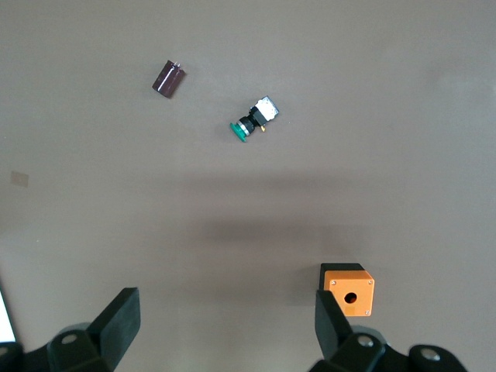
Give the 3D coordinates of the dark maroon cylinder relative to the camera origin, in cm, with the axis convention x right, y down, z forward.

(-12.8, -17.3, 47.3)

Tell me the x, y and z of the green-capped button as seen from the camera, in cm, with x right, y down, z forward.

(0.5, -10.7, 49.2)

